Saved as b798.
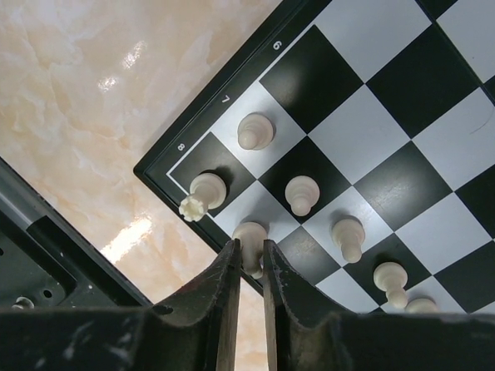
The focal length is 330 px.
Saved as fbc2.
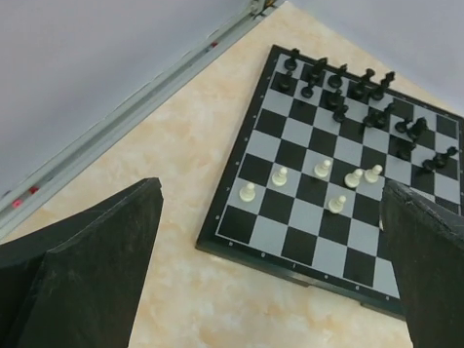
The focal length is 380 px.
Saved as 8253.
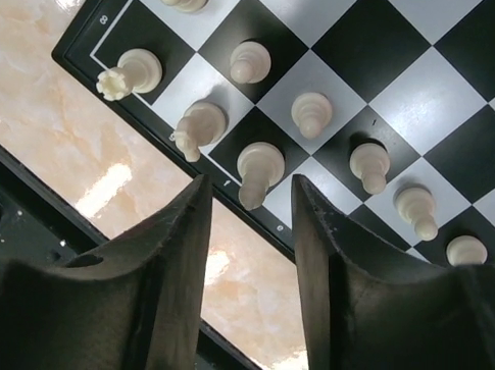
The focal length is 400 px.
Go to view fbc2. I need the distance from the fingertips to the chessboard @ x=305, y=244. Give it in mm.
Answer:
238 millimetres
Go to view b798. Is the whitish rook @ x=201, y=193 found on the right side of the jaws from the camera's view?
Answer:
no
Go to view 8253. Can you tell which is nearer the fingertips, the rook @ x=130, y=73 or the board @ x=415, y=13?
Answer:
the rook
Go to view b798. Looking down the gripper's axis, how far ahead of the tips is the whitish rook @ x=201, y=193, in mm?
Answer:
19 millimetres
